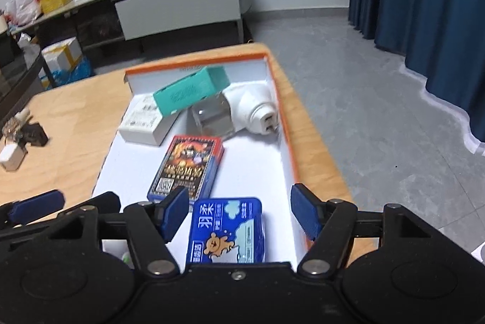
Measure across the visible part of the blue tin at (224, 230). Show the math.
Actual span ~ 5.9 cm
Edge pixels: (189, 231), (264, 230)
Apparent span = sqrt((264 - 189)**2 + (231 - 230)**2) = 75 px
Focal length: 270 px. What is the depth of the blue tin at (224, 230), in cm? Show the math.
Distance = focal length * actual span / apparent span = 270 * 5.9 / 75 = 21.2 cm
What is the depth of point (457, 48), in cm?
72.8
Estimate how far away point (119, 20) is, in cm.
114.0
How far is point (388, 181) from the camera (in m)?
0.67
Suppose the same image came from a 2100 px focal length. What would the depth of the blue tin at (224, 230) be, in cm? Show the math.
Distance = focal length * actual span / apparent span = 2100 * 5.9 / 75 = 165.2 cm
